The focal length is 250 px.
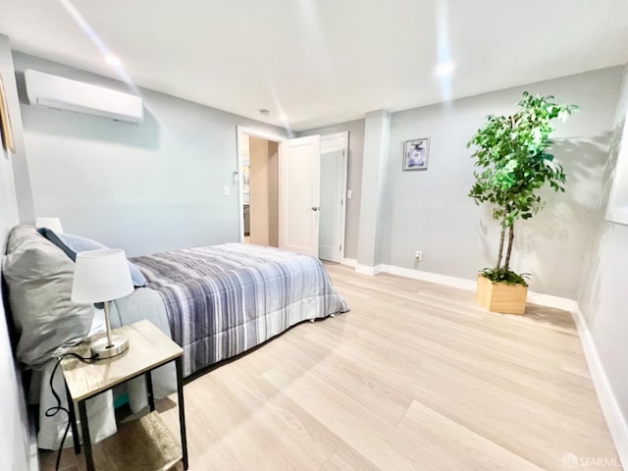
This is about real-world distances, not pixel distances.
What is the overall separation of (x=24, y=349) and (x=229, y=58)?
239 centimetres

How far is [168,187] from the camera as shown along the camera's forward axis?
3129 mm

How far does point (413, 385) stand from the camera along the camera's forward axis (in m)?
1.56

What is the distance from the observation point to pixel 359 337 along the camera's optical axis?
2084mm

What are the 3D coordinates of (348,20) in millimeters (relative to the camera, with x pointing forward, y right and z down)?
(1727, 236, -1462)

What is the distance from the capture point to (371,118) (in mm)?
3545

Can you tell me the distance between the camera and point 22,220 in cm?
217

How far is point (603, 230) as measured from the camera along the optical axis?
213 centimetres

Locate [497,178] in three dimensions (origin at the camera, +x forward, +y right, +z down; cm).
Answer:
(237, 171, -53)

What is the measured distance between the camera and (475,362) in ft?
5.87

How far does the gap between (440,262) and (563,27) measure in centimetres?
242

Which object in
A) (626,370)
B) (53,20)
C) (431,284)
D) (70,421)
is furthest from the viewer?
(431,284)

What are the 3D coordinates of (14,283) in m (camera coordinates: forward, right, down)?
(0.98, -1.15, 0.18)

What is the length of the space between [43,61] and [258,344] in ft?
10.3

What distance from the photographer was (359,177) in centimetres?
396

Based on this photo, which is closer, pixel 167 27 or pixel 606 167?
pixel 167 27

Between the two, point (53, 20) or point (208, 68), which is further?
point (208, 68)

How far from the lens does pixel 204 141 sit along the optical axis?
3.40 metres

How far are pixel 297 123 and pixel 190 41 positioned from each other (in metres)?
2.27

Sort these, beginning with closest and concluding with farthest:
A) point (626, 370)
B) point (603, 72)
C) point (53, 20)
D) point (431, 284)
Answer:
point (626, 370)
point (53, 20)
point (603, 72)
point (431, 284)

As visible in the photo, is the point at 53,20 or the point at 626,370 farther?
the point at 53,20

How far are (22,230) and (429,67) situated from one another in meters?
3.26

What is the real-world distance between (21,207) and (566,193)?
16.5 feet
